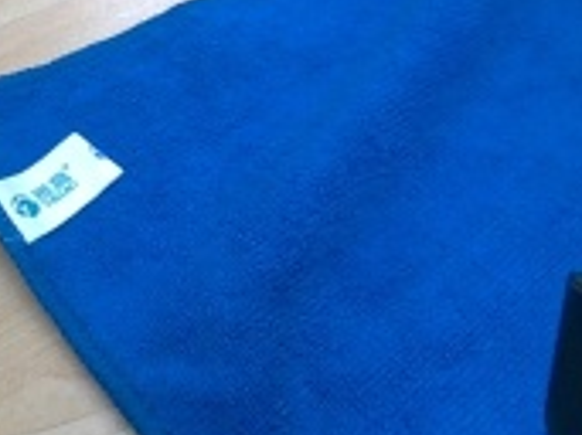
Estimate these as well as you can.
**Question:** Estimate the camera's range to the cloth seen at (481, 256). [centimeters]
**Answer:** Depth: 20.8cm.

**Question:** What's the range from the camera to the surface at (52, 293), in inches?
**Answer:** Roughly 7.0in.

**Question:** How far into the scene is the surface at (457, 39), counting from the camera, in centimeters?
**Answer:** 24.9cm, roughly.

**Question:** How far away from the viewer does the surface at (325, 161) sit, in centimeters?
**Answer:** Roughly 20.8cm.

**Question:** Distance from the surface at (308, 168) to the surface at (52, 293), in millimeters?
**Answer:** It comes to 77mm.

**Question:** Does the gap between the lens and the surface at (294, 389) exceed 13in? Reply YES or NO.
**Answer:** NO

